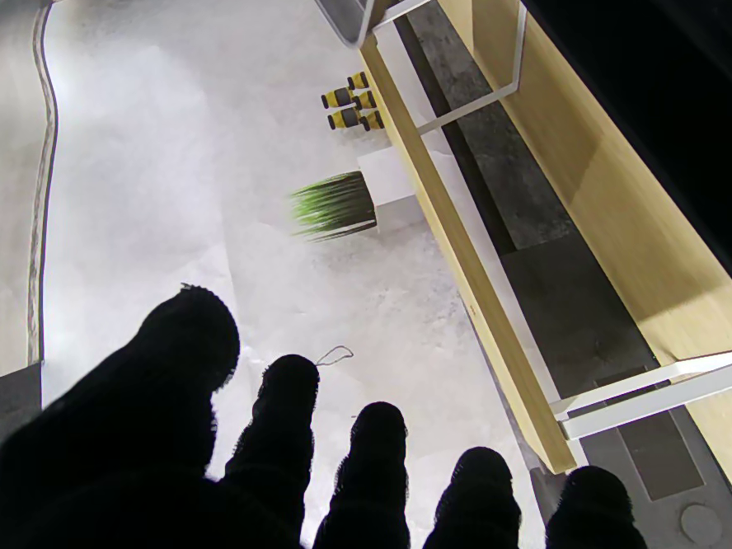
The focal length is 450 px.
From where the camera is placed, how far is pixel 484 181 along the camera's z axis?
0.61 meters

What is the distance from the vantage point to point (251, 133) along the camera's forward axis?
673 mm

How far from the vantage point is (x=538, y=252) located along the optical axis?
0.57m

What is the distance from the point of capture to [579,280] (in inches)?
21.51

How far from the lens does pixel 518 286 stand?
1.825ft

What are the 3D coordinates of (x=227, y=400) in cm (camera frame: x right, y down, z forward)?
(-17.1, 15.6, 53.8)

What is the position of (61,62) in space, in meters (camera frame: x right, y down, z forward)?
(-0.557, -0.390, 0.768)

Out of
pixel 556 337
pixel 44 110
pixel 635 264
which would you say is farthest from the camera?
pixel 44 110

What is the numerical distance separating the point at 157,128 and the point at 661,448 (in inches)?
30.28

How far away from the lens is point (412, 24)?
723 mm

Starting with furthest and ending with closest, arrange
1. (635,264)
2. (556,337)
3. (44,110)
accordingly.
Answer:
(44,110) → (556,337) → (635,264)

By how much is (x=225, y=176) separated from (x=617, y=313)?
52.8 centimetres

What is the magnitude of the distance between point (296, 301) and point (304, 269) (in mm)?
45

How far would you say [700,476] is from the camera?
447 millimetres

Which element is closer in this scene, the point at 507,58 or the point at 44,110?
the point at 507,58

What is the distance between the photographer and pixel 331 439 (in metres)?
0.51

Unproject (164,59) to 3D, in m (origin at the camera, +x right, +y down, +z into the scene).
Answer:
(-0.348, -0.370, 0.747)

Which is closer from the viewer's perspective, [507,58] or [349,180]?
[507,58]

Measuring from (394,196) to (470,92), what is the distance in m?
0.15

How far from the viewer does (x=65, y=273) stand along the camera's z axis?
0.60 m

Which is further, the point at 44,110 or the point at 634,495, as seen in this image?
the point at 44,110

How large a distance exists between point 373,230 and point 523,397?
0.34 m

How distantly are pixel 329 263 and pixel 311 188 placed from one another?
11.9 centimetres
